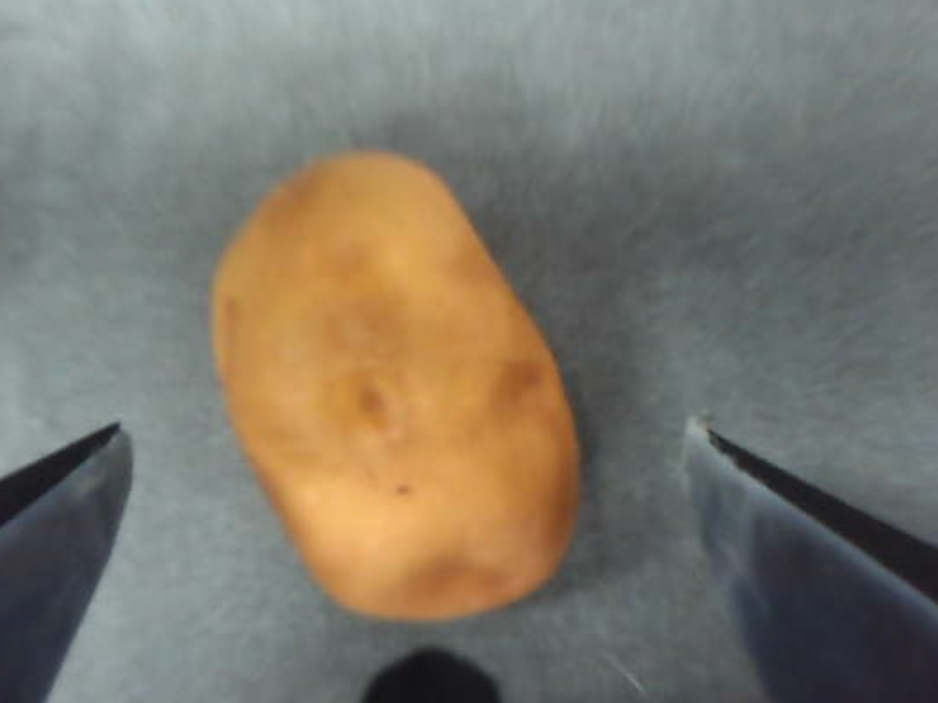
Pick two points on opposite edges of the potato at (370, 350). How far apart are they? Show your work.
Actual span ≈ 9.0 cm
Edges: (281, 186), (507, 604)
Span in pixels = sqrt((507 - 281)^2 + (604 - 186)^2) = 475 px
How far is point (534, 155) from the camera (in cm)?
20.6
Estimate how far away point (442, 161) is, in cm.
20.6
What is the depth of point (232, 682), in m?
0.172
